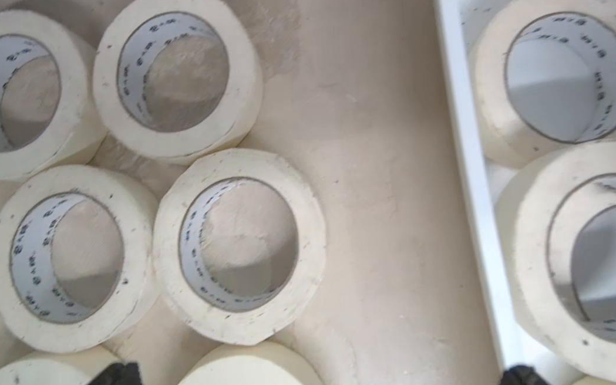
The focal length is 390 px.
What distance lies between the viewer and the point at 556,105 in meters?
0.268

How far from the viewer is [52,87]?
31.5 centimetres

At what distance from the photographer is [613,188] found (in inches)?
8.26

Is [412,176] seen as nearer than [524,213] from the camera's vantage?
No

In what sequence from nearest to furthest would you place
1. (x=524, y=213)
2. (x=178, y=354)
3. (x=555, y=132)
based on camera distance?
(x=524, y=213) < (x=555, y=132) < (x=178, y=354)

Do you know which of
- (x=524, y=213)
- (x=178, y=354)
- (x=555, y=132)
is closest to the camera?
(x=524, y=213)

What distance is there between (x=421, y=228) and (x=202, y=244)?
16.1 centimetres

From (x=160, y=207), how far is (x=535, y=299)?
22.7cm

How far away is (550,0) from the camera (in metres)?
0.237

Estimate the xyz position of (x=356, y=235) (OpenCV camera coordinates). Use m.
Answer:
(0.035, 0.028, 0.285)

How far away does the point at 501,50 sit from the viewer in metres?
0.240

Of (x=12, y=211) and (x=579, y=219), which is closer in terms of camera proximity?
(x=579, y=219)

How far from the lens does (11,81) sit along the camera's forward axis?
0.319 m

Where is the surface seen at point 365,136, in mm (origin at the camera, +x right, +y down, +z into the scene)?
(42, -39, 287)

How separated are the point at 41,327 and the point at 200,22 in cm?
21.9

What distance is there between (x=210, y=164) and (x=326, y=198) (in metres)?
0.085

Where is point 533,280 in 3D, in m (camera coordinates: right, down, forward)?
(0.114, 0.041, 0.198)

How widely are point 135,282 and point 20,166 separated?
11.1 cm

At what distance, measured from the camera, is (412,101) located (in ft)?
0.928

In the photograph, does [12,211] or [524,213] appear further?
[12,211]

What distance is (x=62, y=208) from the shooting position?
30.3 cm

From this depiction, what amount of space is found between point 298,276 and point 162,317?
116mm

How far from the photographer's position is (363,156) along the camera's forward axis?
286mm
